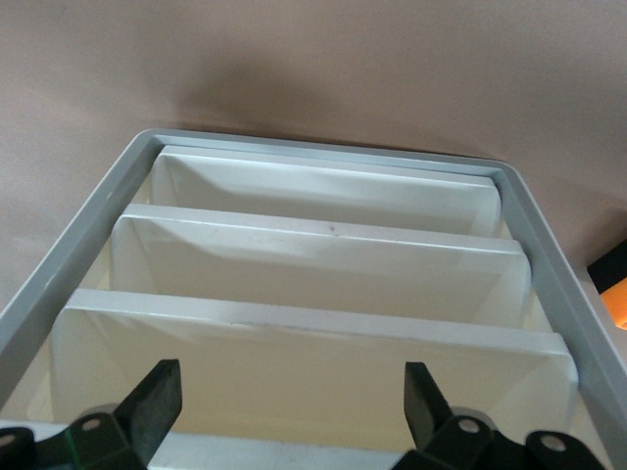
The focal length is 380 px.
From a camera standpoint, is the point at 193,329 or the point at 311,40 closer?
the point at 193,329

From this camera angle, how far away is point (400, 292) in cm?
26.0

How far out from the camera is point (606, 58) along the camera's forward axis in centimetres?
23.1

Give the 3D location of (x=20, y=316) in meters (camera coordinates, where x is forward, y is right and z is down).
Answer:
(0.168, -0.132, 0.035)

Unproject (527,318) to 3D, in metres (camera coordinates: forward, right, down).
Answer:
(0.226, 0.127, 0.048)

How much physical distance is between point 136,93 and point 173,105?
28 millimetres

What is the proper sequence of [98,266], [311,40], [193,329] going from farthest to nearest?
[311,40], [98,266], [193,329]

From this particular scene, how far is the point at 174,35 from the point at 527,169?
272 mm

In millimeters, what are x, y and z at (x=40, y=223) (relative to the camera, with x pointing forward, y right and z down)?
(395, -290, -16)

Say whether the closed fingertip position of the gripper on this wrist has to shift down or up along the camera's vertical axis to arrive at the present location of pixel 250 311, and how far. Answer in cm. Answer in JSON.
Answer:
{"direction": "up", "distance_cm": 2.6}

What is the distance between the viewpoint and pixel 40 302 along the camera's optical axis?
0.18 m

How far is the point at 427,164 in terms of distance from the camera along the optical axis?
28.3 centimetres

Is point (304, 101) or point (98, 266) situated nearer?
point (98, 266)

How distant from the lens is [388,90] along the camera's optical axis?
0.26 metres

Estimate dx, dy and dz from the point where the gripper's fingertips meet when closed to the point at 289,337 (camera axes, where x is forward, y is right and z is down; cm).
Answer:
(2.5, -0.3, -1.3)

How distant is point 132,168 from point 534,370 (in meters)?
0.27

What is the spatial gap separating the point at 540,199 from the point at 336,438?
24.3 centimetres

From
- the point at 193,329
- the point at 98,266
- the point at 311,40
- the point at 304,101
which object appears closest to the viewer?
the point at 193,329

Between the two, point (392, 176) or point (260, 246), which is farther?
point (392, 176)

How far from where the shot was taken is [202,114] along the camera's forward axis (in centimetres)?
28.7

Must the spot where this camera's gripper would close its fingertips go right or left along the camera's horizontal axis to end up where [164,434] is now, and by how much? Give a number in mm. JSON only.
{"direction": "left", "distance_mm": 44}

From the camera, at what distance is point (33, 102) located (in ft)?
0.97

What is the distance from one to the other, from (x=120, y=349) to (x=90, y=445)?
0.377 ft

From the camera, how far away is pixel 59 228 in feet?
1.30

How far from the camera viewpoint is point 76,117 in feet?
0.98

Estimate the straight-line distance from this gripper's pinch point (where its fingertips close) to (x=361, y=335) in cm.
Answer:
4.2

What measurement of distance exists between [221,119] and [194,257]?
110 millimetres
